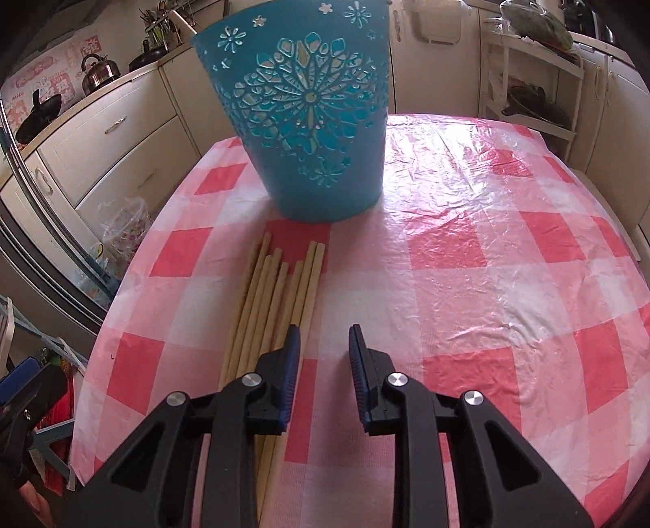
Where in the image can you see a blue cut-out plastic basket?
(309, 122)
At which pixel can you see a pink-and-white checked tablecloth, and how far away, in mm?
(467, 244), 156 mm
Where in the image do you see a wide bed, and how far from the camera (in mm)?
Wide bed not visible.
